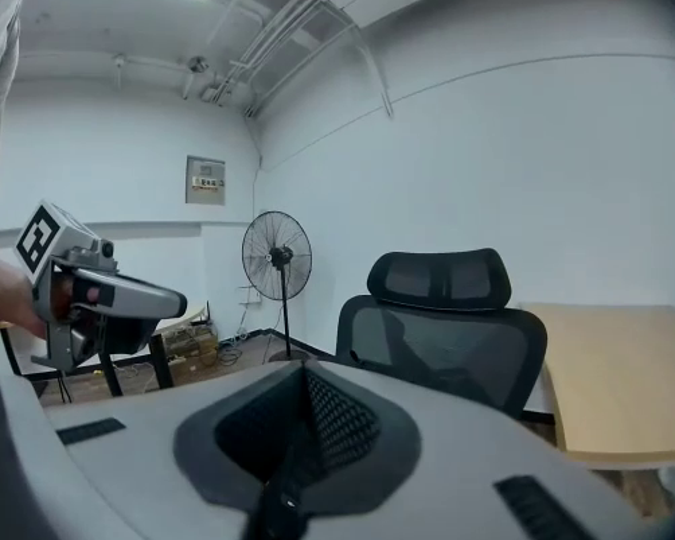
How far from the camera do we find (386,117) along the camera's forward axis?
1.281 meters

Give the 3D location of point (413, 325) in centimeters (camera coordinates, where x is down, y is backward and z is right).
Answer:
(14.4, -52.0, 20.1)

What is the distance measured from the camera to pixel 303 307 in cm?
204.7

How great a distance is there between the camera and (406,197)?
4.254 feet

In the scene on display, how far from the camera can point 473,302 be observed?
17.28 inches

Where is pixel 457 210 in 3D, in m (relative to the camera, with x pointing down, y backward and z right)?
(-0.342, -1.119, 0.723)

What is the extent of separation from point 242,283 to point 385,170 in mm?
1946

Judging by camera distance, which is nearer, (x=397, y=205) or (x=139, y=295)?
(x=139, y=295)

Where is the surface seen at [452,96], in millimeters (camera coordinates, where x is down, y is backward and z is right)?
(-1082, -983, 773)

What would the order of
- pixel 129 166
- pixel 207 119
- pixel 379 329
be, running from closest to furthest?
pixel 379 329 < pixel 129 166 < pixel 207 119

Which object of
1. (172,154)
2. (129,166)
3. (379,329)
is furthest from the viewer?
(172,154)

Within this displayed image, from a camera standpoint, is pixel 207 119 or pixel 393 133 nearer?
pixel 393 133

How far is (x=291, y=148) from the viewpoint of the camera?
1.926 meters

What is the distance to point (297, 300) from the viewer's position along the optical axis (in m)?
2.086

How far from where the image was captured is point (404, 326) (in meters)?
0.533

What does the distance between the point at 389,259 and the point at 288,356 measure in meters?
1.602

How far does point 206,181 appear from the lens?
72.96 inches

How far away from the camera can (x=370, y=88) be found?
130.2cm

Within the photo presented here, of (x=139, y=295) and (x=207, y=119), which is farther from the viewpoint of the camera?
(x=207, y=119)

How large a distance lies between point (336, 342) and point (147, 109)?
2775mm

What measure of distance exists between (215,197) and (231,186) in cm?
25.3

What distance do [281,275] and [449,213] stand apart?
1366 millimetres

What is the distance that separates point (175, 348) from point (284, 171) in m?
2.105
